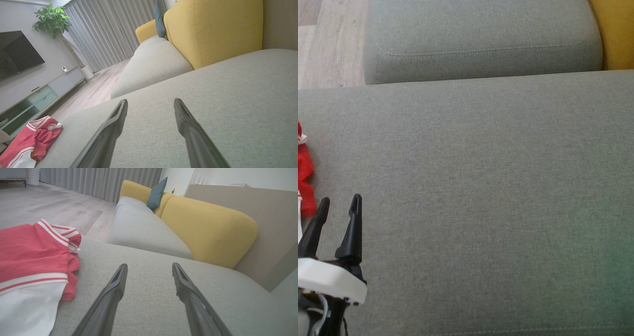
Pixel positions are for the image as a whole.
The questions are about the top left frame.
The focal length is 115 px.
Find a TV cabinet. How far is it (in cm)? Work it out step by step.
Location: (39, 95)
Endpoints: (30, 94), (44, 112)
Apparent size = √((44 − 30)² + (112 − 94)²) = 23 px
Physical size ≈ 36.1 cm
Depth = focal length × physical size ÷ apparent size = 115 × 36.1 ÷ 23 = 180.5 cm
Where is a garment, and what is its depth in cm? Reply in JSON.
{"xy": [32, 140], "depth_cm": 38.6}
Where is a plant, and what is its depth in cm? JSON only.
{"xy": [51, 18], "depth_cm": 257.3}
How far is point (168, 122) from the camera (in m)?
0.28
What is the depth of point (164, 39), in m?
1.76
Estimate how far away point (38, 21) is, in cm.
265.3
